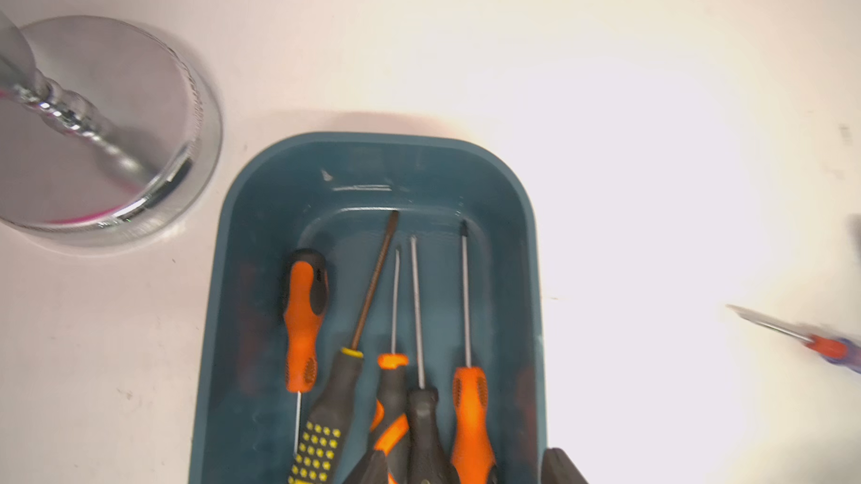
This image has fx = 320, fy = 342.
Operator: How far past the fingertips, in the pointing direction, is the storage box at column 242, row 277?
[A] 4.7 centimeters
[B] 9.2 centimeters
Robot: B
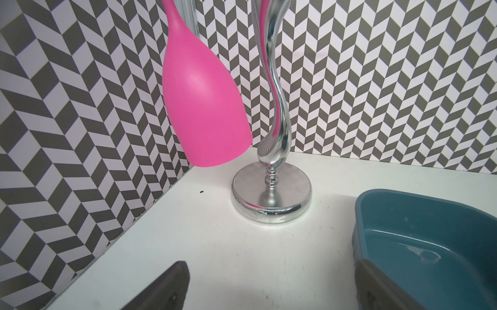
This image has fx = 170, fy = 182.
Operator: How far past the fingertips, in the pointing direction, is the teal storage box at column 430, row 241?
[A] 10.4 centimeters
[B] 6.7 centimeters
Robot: A
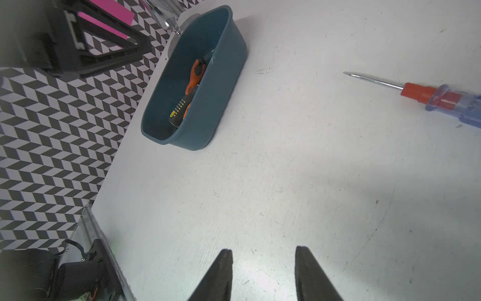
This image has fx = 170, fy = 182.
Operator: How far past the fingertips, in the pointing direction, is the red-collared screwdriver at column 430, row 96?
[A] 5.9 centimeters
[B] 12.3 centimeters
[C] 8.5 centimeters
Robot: C
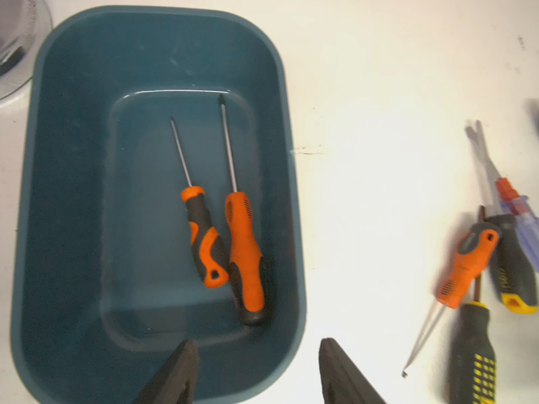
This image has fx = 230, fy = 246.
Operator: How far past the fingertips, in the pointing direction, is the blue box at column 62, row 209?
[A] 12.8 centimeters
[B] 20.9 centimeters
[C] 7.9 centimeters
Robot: C
